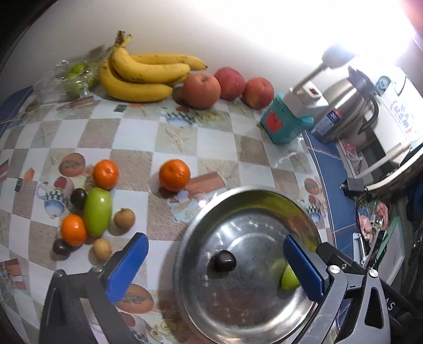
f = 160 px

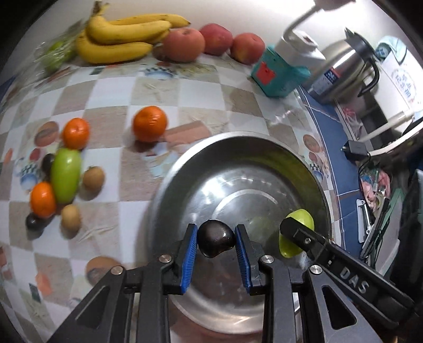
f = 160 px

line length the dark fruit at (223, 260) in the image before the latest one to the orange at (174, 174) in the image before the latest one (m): 0.12
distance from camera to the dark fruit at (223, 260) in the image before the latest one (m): 0.18
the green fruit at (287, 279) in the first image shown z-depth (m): 0.20
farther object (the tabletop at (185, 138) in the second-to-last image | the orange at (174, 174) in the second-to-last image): tabletop
